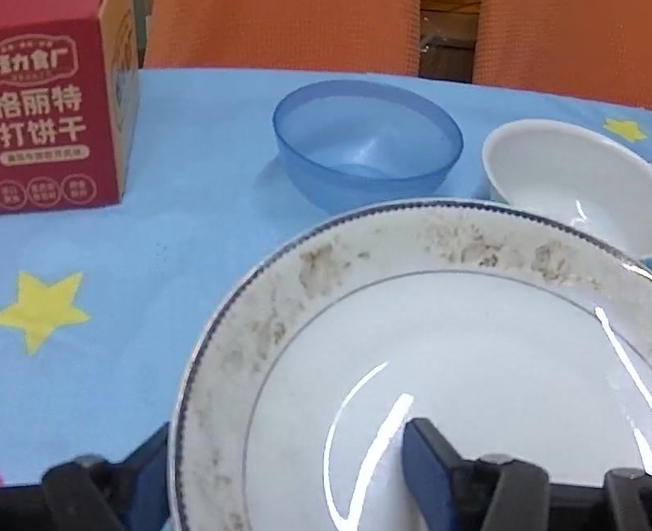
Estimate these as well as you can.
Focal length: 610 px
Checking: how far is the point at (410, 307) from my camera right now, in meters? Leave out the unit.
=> 0.187
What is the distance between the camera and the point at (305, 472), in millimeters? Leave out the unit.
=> 155
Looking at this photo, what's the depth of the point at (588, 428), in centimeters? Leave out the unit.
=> 17.2
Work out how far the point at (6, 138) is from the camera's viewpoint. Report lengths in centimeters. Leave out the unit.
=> 26.6
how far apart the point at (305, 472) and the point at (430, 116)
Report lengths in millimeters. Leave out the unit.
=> 234
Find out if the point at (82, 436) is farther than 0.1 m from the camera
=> yes
